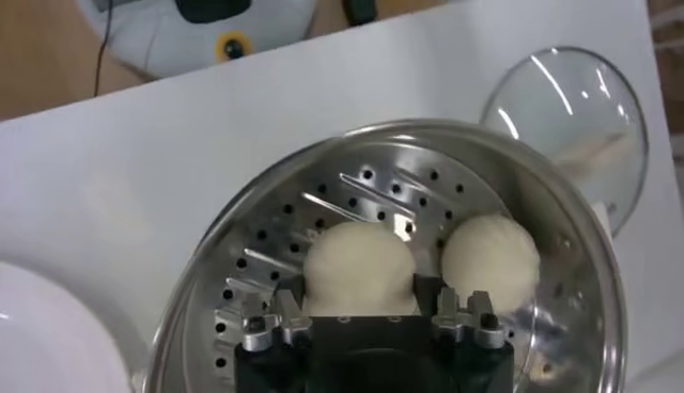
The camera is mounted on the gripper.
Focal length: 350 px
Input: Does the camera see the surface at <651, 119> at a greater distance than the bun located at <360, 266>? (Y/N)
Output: Y
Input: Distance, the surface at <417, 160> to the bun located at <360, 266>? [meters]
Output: That's roughly 0.093 m.
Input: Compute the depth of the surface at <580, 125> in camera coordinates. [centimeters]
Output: I'd estimate 49.2 cm.
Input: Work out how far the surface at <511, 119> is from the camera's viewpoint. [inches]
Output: I'd estimate 18.2 in.
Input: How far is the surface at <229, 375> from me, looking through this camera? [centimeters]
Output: It's roughly 24.2 cm from the lens.
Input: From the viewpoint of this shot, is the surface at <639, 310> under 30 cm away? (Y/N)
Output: N
